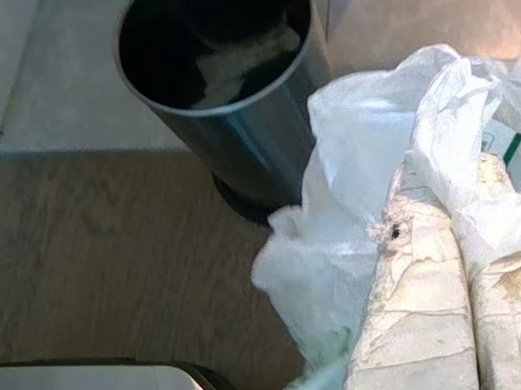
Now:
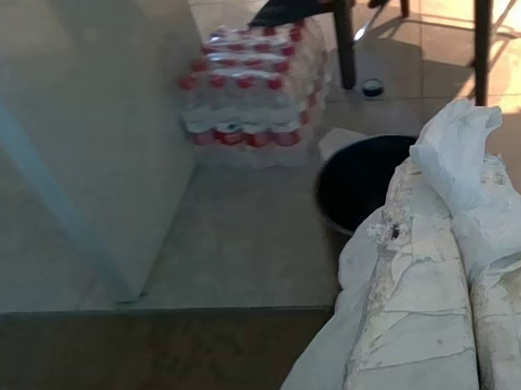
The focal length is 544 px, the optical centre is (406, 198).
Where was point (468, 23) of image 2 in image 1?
out of view
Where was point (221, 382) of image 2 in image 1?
[95, 234]
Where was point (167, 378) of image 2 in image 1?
[37, 230]
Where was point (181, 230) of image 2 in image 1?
[40, 51]
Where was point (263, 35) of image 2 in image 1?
out of view
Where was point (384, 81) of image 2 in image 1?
out of view
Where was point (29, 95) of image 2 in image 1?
out of view
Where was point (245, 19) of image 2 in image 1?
out of view
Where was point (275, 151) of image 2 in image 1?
out of view
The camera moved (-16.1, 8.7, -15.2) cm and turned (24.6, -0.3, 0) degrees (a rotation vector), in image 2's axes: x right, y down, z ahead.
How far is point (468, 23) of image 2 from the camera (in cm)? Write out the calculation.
Match in image 1: out of view, so can't triangulate
Depth ≈ 163.5 cm
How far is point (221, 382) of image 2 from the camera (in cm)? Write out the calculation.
Match in image 1: (95, 234)
Lens distortion: small
Without the rotation = (95, 234) rotated by (-24.6, 0.3, 0) degrees = (58, 491)
Parallax in x = 58 - 221 = -163 px
Pixels from centre = 58 - 406 = -348 px
Depth = (focal length * move right - pixels from centre * move ahead) / parallax = (544 * (-16.1) - (-348) * (-15.2)) / (-163) = (-8758.4 - 5289.6) / (-163) = -14048 / (-163) = 86.2 cm
